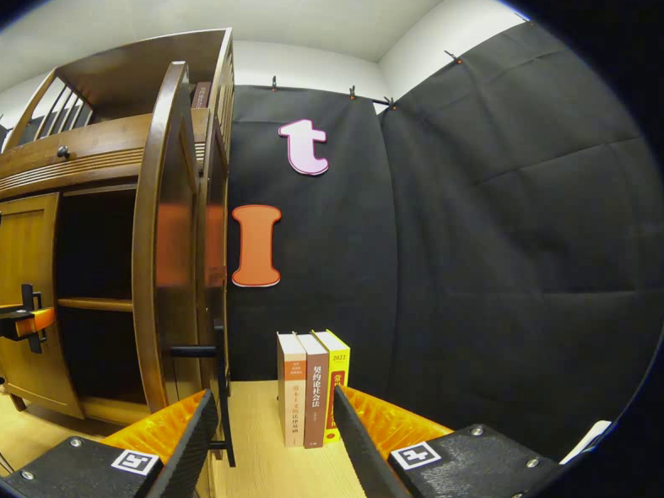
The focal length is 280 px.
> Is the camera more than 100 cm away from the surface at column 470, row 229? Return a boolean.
False
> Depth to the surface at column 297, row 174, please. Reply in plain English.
I'd say 102.0 cm.
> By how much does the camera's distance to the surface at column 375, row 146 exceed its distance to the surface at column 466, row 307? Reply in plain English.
It's 34.2 cm farther away.
